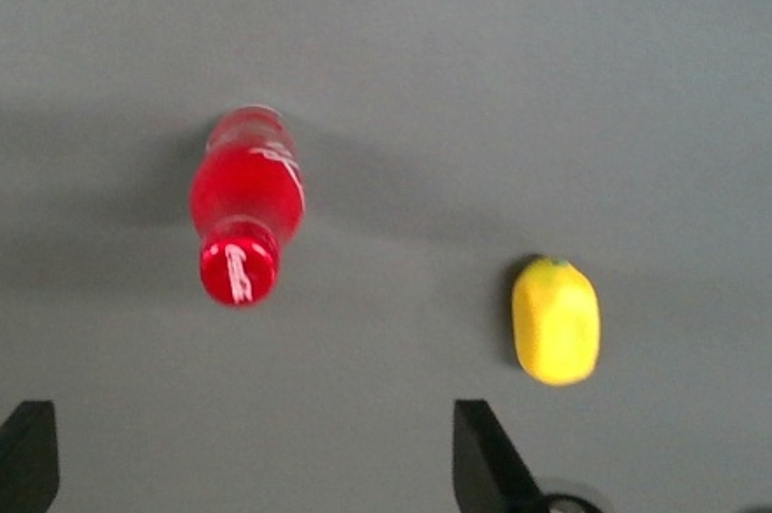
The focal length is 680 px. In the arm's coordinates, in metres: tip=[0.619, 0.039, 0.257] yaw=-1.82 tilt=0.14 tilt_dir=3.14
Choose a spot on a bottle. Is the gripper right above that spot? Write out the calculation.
Bottle: pixel (241, 205)
Where the gripper would land: (253, 279)
Gap right in the picture ≈ -0.004 m
Gap up in the picture ≈ 0.017 m
Picture right, in the arm's axes = (cos(yaw), sin(yaw)) = (cos(-1.82), sin(-1.82)) = (-0.247, -0.969)
Picture up, in the arm's axes = (-sin(yaw), cos(yaw)) = (0.969, -0.247)
Move = gap right × picture right + gap up × picture up = -0.004 × (-0.247, -0.969) + 0.017 × (0.969, -0.247) = (0.017, 0.000) m
Target = tip + move = (0.619, 0.039) + (0.017, 0.000) = (0.636, 0.039) m
Distance to move = √(0.017² + 0.000²) = 0.017 m
Lined up (within 0.02 m)? 0.017 < 0.02, so yes
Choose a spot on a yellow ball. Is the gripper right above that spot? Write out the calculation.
Yellow ball: pixel (556, 318)
Where the gripper would land: (253, 279)
Gap right in the picture ≈ 0.171 m
Gap up in the picture ≈ -0.094 m
Picture right, in the arm's axes = (cos(yaw), sin(yaw)) = (cos(-1.82), sin(-1.82)) = (-0.247, -0.969)
Picture up, in the arm's axes = (-sin(yaw), cos(yaw)) = (0.969, -0.247)
Move = gap right × picture right + gap up × picture up = 0.171 × (-0.247, -0.969) + (-0.094) × (0.969, -0.247) = (-0.133, -0.142) m
Target = tip + move = (0.619, 0.039) + (-0.133, -0.142) = (0.486, -0.103) m
Distance to move = √((-0.133)² + (-0.142)²) = 0.195 m
Lined up (within 0.02 m)? 0.195 ≥ 0.02, so no
